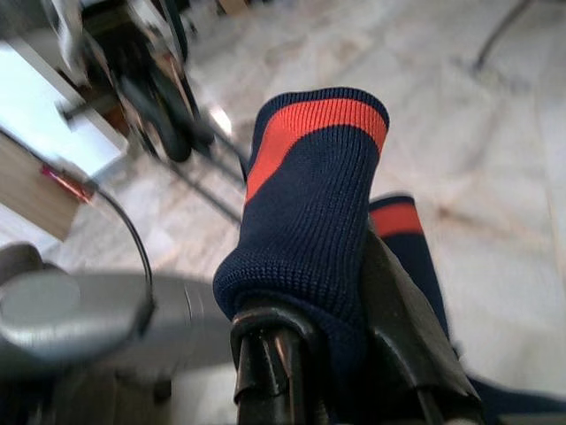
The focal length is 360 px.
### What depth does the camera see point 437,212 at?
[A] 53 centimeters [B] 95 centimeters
[B]

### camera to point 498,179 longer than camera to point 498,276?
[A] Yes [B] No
[A]

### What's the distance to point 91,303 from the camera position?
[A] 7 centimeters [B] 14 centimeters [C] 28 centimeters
[C]

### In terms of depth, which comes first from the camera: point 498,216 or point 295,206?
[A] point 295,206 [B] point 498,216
[A]

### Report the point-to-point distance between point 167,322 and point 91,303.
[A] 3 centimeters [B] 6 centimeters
[B]

